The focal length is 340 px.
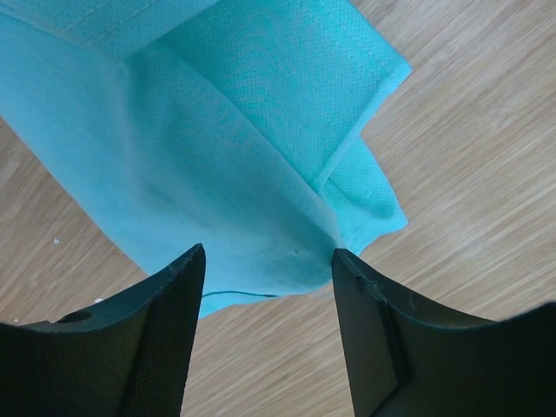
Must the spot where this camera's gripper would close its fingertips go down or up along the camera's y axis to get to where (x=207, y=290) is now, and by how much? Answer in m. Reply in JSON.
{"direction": "down", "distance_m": 0.029}

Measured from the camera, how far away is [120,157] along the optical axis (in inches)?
5.91

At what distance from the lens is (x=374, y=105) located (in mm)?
155

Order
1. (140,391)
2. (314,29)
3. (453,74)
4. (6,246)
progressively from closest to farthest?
(140,391)
(314,29)
(453,74)
(6,246)

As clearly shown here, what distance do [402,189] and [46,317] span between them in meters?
0.246

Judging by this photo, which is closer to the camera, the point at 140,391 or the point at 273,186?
the point at 140,391

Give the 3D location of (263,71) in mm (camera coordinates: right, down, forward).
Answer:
(-6, -58, 143)

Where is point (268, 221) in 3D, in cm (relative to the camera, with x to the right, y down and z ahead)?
(-0.5, 0.5, 16.2)

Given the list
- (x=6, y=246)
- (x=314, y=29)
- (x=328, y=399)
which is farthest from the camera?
(x=328, y=399)

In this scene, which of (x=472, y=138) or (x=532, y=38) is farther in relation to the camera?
(x=472, y=138)

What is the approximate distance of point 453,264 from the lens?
0.731 feet

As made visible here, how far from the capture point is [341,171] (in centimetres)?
17.4

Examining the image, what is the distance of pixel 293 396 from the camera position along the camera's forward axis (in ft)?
0.964

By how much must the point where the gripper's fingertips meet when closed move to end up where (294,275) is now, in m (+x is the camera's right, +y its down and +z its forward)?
(0.012, 0.016, 0.032)

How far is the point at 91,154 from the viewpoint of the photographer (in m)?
0.151

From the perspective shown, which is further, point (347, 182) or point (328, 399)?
point (328, 399)

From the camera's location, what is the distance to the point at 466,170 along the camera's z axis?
187 millimetres

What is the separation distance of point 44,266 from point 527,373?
241 millimetres

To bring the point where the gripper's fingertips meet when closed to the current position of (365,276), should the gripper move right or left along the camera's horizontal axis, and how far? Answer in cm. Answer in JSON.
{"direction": "right", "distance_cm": 3.0}

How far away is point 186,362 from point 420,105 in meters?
0.154

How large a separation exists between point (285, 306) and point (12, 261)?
0.172 meters

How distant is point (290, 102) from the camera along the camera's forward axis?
0.151 m

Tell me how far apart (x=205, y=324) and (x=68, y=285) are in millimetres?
92

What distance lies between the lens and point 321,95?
5.95 inches

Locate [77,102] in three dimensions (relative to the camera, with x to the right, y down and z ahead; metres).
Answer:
(-0.082, -0.044, 0.137)

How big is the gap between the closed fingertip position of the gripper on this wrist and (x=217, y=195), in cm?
3.6

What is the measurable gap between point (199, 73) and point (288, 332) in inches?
7.38
